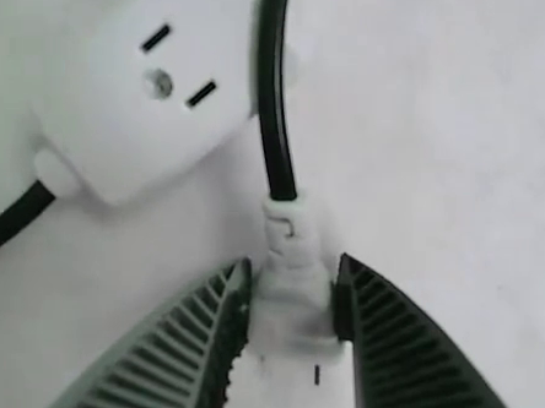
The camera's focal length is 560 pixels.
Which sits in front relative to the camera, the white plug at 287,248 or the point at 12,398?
the white plug at 287,248

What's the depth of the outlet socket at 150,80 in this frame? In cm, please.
9.2 centimetres

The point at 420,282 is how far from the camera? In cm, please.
12.5 centimetres

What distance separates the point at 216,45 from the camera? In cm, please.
9.0 centimetres

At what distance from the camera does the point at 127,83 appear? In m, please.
0.093 metres

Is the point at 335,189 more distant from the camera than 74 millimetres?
yes

